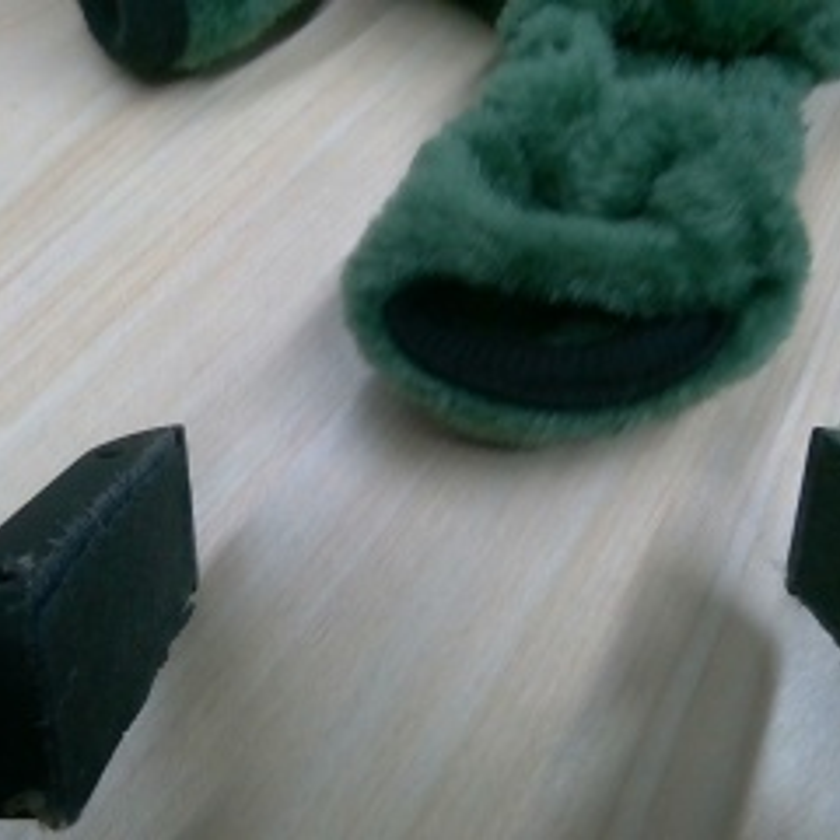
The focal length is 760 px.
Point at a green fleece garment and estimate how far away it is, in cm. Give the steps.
Pixel: (614, 194)
Opposite edges: (456, 119), (808, 266)
Span in pixels = sqrt((808 - 456)^2 + (266 - 119)^2) = 381 px
Actual span: about 5.4 cm
Distance = focal length * actual span / span in pixels = 760 * 5.4 / 381 = 10.8 cm
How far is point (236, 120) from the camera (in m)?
0.149
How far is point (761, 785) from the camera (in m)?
0.098
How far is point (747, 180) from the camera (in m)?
0.106
